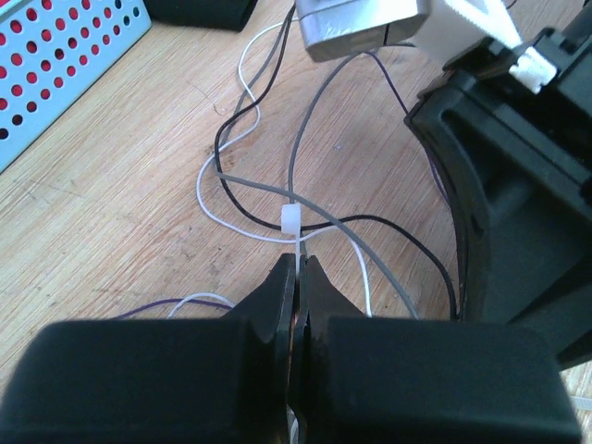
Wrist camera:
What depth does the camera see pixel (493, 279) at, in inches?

It's roughly 4.7 inches from the lens.

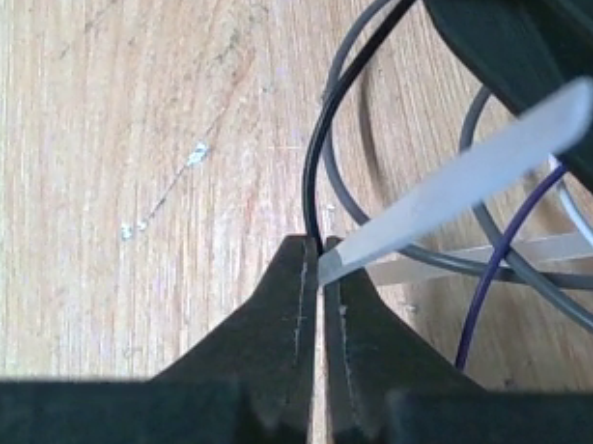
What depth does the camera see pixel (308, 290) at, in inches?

It's roughly 4.8 inches from the lens.

